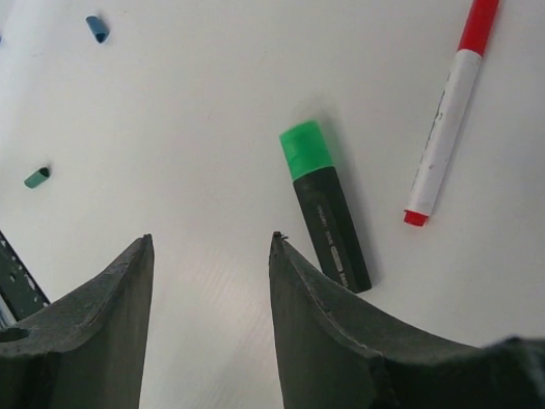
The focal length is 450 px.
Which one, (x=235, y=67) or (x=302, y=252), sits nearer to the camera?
(x=302, y=252)

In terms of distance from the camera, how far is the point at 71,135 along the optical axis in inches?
16.76

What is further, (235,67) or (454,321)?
(235,67)

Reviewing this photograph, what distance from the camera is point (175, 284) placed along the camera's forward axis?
332mm

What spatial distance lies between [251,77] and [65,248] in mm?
243

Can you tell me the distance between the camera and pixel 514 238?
0.227 meters

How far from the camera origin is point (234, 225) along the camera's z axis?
311 mm

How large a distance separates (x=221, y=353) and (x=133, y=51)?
27.1 cm

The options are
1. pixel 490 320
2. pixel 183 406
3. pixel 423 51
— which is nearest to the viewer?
pixel 490 320

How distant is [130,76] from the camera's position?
0.388 meters

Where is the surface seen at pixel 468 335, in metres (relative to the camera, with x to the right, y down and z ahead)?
(0.095, 0.064, 0.232)

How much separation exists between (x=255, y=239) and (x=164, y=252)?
3.34 inches

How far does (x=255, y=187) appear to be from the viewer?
30.5 cm

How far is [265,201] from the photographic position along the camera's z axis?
0.300m

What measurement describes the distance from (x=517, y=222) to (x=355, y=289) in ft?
0.275

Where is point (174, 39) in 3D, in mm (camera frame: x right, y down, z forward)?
(-82, -137, 364)

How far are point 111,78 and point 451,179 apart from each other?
307 mm

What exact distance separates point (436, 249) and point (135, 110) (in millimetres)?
266

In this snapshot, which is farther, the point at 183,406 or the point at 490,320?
the point at 183,406

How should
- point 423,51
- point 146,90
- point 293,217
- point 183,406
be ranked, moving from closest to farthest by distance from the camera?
point 423,51 → point 293,217 → point 183,406 → point 146,90

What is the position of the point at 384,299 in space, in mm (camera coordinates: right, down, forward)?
(60, 52, 254)

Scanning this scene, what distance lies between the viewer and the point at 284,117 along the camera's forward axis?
0.300 metres

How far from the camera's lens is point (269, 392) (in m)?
0.283
